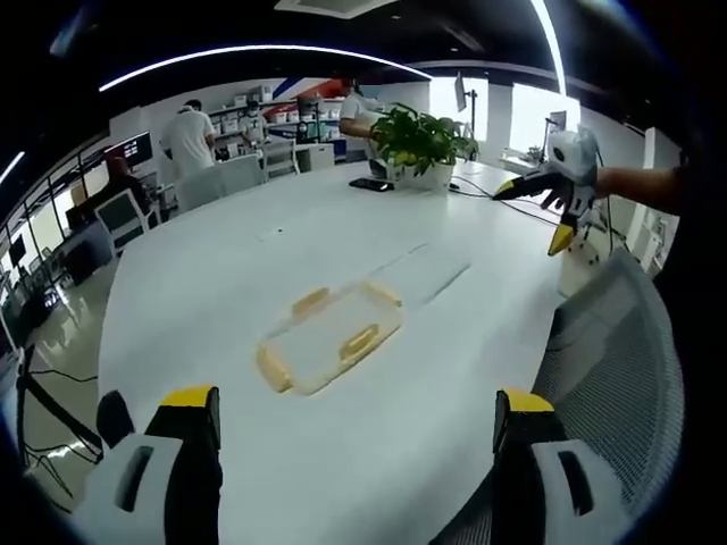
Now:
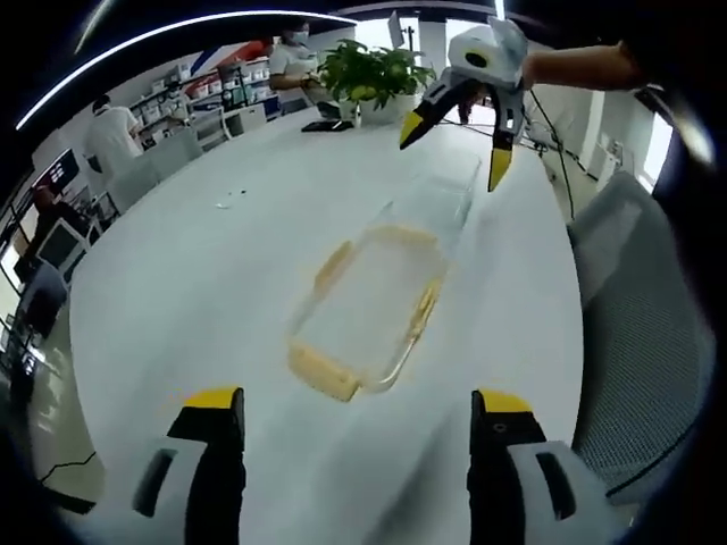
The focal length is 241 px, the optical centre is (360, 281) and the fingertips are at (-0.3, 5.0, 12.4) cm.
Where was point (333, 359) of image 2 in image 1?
[284, 363]
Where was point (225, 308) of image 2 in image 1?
[232, 311]
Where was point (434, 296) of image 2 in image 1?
[374, 341]
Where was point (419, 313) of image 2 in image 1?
[349, 349]
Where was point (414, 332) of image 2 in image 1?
[344, 362]
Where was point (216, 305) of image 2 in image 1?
[227, 308]
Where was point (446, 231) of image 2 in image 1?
[414, 298]
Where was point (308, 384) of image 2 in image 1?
[261, 373]
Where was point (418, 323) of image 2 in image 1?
[349, 356]
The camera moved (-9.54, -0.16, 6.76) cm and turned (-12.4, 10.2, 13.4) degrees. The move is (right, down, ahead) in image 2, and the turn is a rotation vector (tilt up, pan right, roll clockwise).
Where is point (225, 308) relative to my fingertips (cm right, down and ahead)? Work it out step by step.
Same point in image 1: (232, 311)
Lens distortion: large, but it mostly cancels out here
With the camera's turn undone = (232, 311) rotated by (12.4, -10.2, -13.4) degrees = (180, 297)
Disparity in x = 180 − 225 = -45 px
Pixels from centre = 180 − 360 = -180 px
Depth = (focal length × move right − pixels from centre × move ahead) ÷ disparity = (241 × (-9.54) − (-180) × 6.76) ÷ (-45) = (-2299.14 − (-1216.8)) ÷ (-45) = -1082.34 ÷ (-45) = 24.1 cm
Right of the camera ≈ -15.3 cm
Down from the camera ≈ 3.0 cm
From the fingertips = (right, down, depth) − fingertips = (-15.3, 3.0, 24.1) − (-0.3, 5.0, 12.4) = (-15.0, -2.0, 11.7) cm
Is that point where the fingertips would close? no
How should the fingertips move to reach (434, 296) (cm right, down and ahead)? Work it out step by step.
Same point in image 1: (374, 341)
Lens distortion: small
With the camera's turn undone = (374, 341) rotated by (12.4, -10.2, -13.4) degrees = (339, 288)
Disparity in x = 339 − 434 = -95 px
Pixels from centre = 339 − 360 = -21 px
Depth = (focal length × move right − pixels from centre × move ahead) ÷ disparity = (241 × (-9.54) − (-21) × 6.76) ÷ (-95) = (-2299.14 − (-141.96)) ÷ (-95) = -2157.18 ÷ (-95) = 22.7 cm
Right of the camera ≈ 7.3 cm
Down from the camera ≈ 1.5 cm
From the fingertips = (right, down, depth) − fingertips = (7.3, 1.5, 22.7) − (-0.3, 5.0, 12.4) = (7.6, -3.5, 10.3) cm
Is that point where the fingertips would close? no
